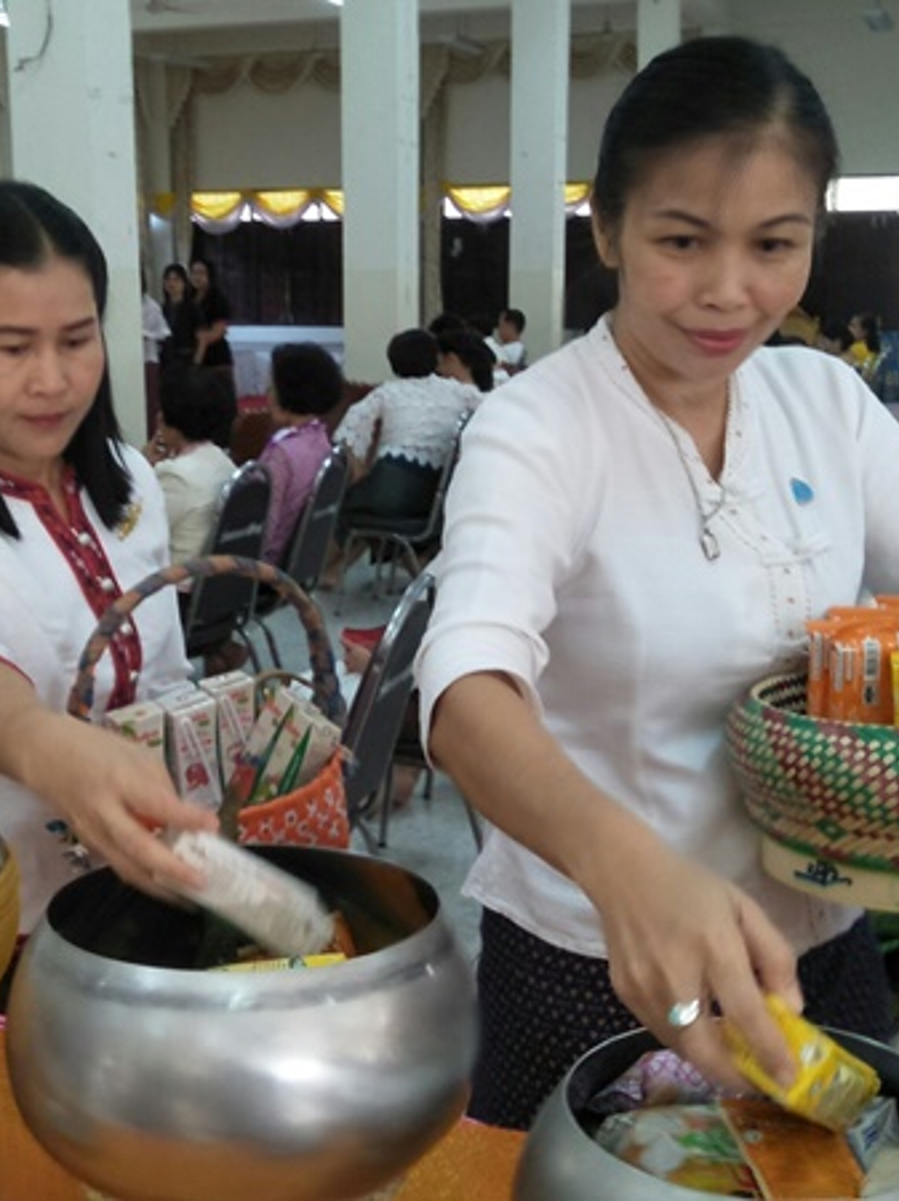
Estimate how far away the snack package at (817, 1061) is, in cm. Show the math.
Edge pixels: (729, 1034), (853, 1125)
Physical size: about 6.4 cm
Size in pixels = sqrt((853 - 729)^2 + (1125 - 1034)^2) = 154 px
Focal length: about 1550 px
Distance from the camera = focal length * physical size / size in pixels = 1550 * 6.4 / 154 = 64.4 cm
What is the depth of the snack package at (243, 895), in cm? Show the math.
Edge pixels: (172, 842), (330, 945)
Physical size: about 9.3 cm
Size in pixels = sqrt((330 - 172)^2 + (945 - 842)^2) = 189 px
Distance from the camera = focal length * physical size / size in pixels = 1550 * 9.3 / 189 = 76.3 cm
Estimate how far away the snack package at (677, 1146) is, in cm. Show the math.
Edge pixels: (594, 1137), (749, 1167)
Physical size: about 6.6 cm
Size in pixels = sqrt((749 - 594)^2 + (1167 - 1137)^2) = 158 px
Distance from the camera = focal length * physical size / size in pixels = 1550 * 6.6 / 158 = 64.7 cm
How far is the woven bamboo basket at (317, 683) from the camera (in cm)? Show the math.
Edge pixels: (238, 556), (238, 841)
Physical size: about 18.1 cm
Size in pixels = 841 - 556 = 285 px
Distance from the camera = focal length * physical size / size in pixels = 1550 * 18.1 / 285 = 98.4 cm
